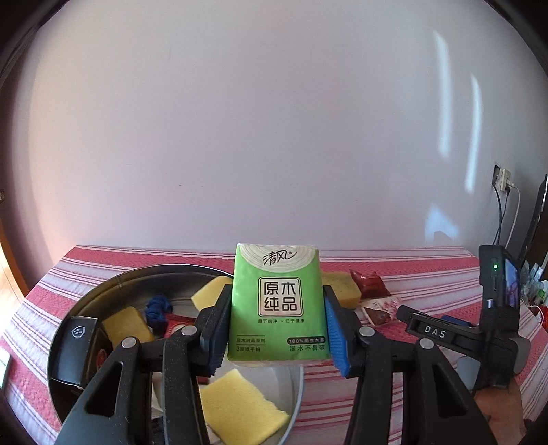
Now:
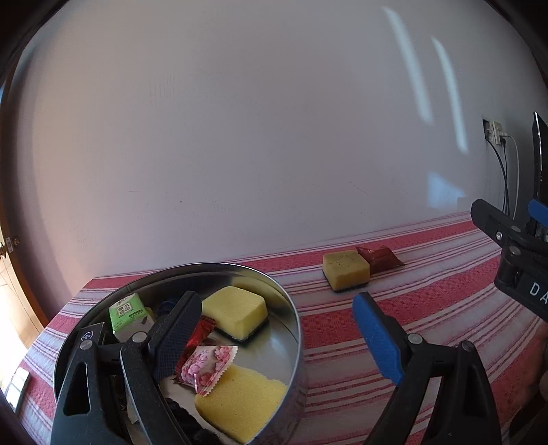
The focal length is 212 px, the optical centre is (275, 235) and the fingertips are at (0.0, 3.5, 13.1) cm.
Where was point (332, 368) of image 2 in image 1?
[315, 390]
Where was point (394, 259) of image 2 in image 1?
[383, 289]
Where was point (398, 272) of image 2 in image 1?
[383, 301]
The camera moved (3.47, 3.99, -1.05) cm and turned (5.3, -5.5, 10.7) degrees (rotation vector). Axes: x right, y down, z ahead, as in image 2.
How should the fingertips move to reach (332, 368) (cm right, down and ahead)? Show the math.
In image 1: (315, 390)
Lens distortion: too large to triangulate
Estimated depth ≈ 16.2 cm
Right of the camera ≈ 5.3 cm
Down from the camera ≈ 12.3 cm
From the fingertips = (right, down, depth) − fingertips = (5.3, 12.3, 16.2) − (0.0, 3.5, 13.1) = (5.3, 8.8, 3.1) cm
Between the fingers? no
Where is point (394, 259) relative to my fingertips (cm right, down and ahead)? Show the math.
In image 1: (383, 289)
Lens distortion: significant, but it mostly cancels in the depth
Corrected for the turn = (383, 289) rotated by (-5.3, 5.5, -10.7) degrees = (424, 289)
Disparity in x = 424 − 394 = 30 px
Pixels from centre = 424 − 275 = 149 px
Depth = (focal length × move right − pixels from centre × move ahead) / disparity = (212 × 3.47 − 149 × (-1.05)) / 30 = (735.64 − (-156.45)) / 30 = 892.09 / 30 = 29.7 cm
Right of the camera ≈ 18.9 cm
Down from the camera ≈ 4.0 cm
From the fingertips = (right, down, depth) − fingertips = (18.9, 4.0, 29.7) − (0.0, 3.5, 13.1) = (18.9, 0.5, 16.6) cm
Between the fingers? no
